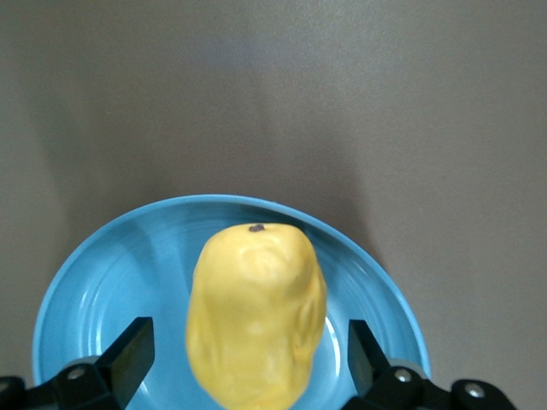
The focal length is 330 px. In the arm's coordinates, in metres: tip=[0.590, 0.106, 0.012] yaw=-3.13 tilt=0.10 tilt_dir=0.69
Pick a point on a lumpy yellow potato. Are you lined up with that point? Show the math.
Lumpy yellow potato: at (255, 311)
Going straight down, the gripper lands at: (253, 326)
Offset right in the image ≈ 0.006 m
Offset up in the image ≈ 0.028 m
Image right, in the arm's axes = (cos(yaw), sin(yaw)) = (cos(-3.13), sin(-3.13)) = (-1.000, -0.012)
Image up, in the arm's axes = (-sin(yaw), cos(yaw)) = (0.012, -1.000)
Move = offset right × image right + offset up × image up = 0.006 × (-1.000, -0.012) + 0.028 × (0.012, -1.000) = (-0.006, -0.028) m
Goal = tip + move = (0.590, 0.106) + (-0.006, -0.028) = (0.584, 0.078) m
Distance to move = √((-0.006)² + (-0.028)²) = 0.029 m
Lined up (within 0.02 m)? 0.029 ≥ 0.02, so no
